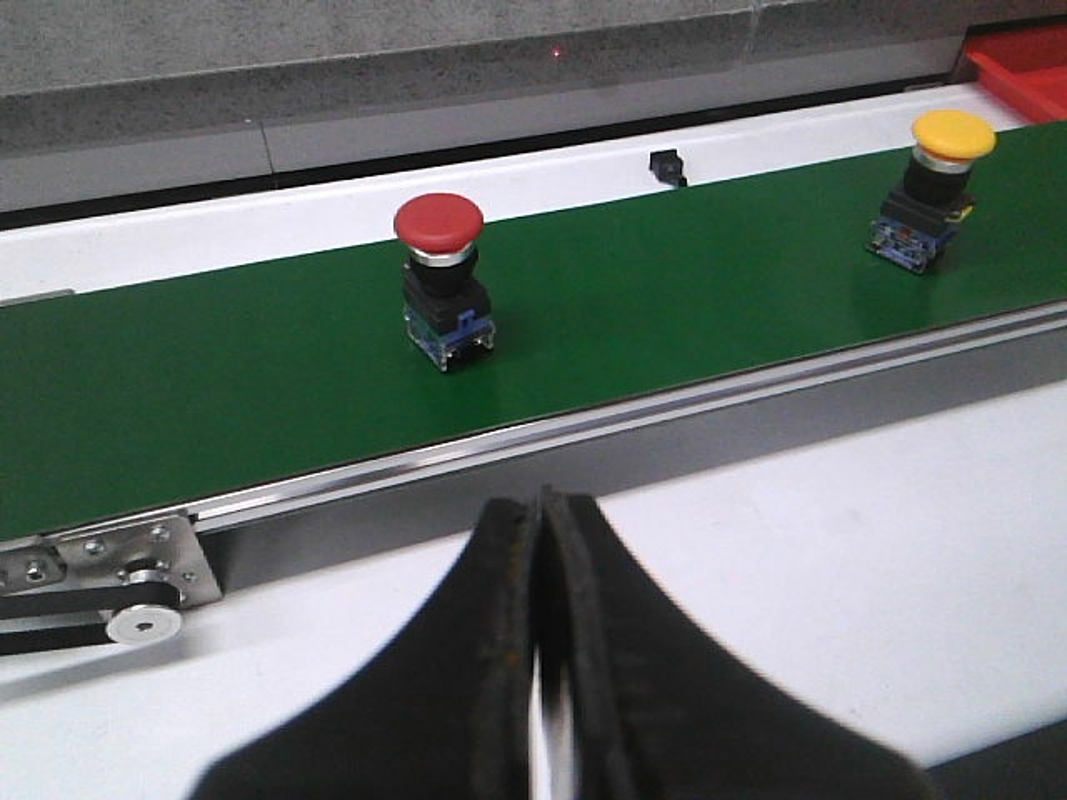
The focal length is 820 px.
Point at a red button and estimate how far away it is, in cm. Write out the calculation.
Pixel: (439, 224)
Opposite edges: (394, 224), (482, 224)
Span in the image = 482 - 394 = 88 px
Real span: about 3.5 cm
Depth = focal length * real span / span in the image = 820 * 3.5 / 88 = 32.6 cm
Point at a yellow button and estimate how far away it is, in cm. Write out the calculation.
Pixel: (951, 134)
Opposite edges: (916, 135), (994, 135)
Span in the image = 994 - 916 = 78 px
Real span: about 3.5 cm
Depth = focal length * real span / span in the image = 820 * 3.5 / 78 = 36.8 cm
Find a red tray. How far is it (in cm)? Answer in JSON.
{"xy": [1021, 62], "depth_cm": 73.1}
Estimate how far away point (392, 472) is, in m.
0.355
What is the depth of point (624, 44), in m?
0.600
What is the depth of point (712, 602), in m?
0.375
